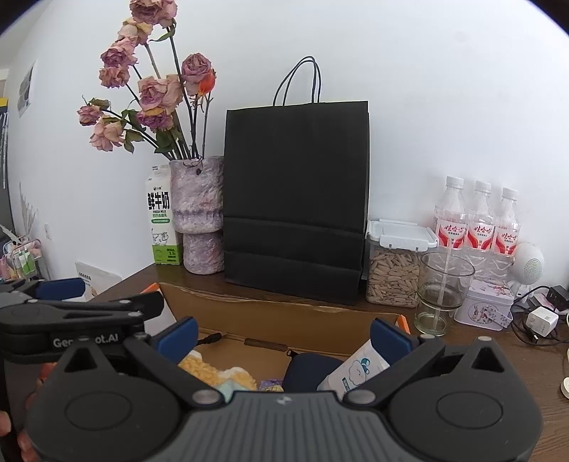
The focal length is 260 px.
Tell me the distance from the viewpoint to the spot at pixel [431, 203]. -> 440 mm
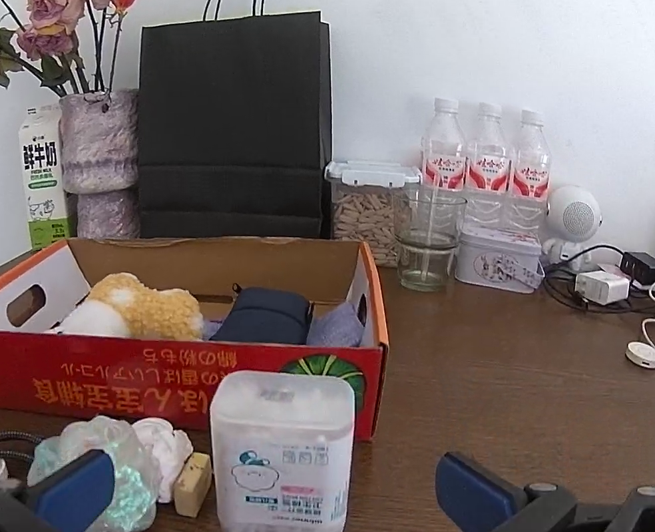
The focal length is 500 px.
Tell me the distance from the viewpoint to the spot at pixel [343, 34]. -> 659 mm
